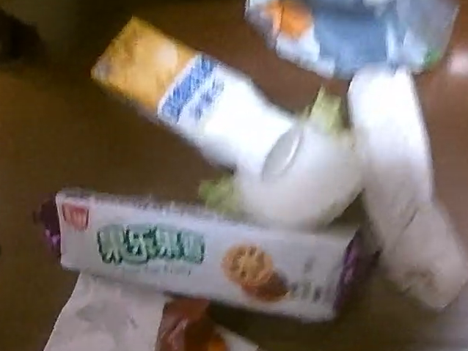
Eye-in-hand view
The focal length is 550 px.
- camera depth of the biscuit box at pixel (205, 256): 11 in.
